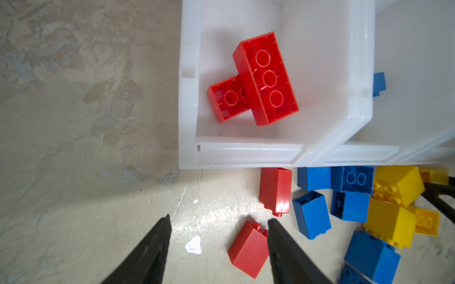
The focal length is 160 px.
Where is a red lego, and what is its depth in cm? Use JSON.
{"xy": [275, 176], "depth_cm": 15.4}
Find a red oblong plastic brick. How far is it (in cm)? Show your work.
Location: (256, 55)
Edges: (243, 87), (286, 73)
Apparent size = sqrt((286 - 243)^2 + (87 - 73)^2) = 45 px
True size ≈ 3.7 cm
Distance = focal length * true size / apparent size = 160 * 3.7 / 45 = 13.2 cm
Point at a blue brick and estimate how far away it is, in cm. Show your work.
Location: (310, 205)
Edges: (296, 218), (327, 211)
Apparent size = sqrt((327 - 296)^2 + (218 - 211)^2) = 32 px
True size ≈ 3.6 cm
Distance = focal length * true size / apparent size = 160 * 3.6 / 32 = 18.0 cm
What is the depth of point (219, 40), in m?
0.16
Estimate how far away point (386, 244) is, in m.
0.18
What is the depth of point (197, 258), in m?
0.16
